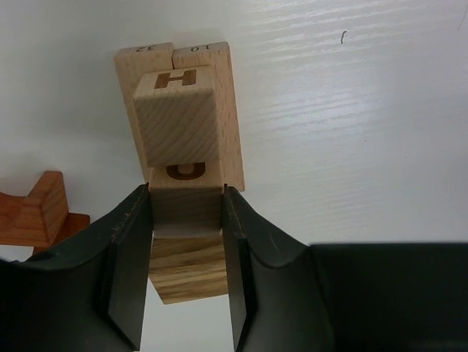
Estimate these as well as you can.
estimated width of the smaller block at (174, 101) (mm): 29
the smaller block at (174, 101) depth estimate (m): 0.12
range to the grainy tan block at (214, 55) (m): 0.14
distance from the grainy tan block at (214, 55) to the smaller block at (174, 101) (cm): 3
